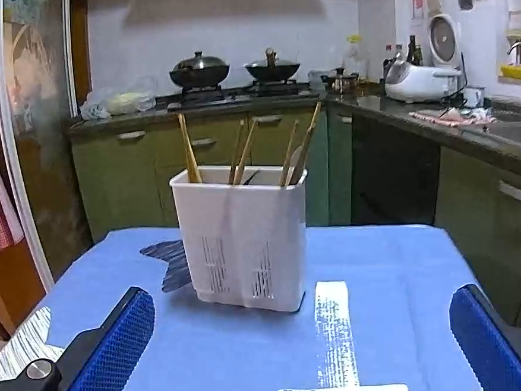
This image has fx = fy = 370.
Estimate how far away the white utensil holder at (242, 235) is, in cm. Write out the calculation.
Physical size ≈ 14.0 cm
Opposite edges: (182, 237), (305, 239)
Size in pixels = √((305 - 182)² + (239 - 237)²) = 123 px
Depth = focal length × physical size / size in pixels = 370 × 14.0 / 123 = 42.1 cm
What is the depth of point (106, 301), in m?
0.433
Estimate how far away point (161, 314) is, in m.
0.412
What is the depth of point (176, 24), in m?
1.946
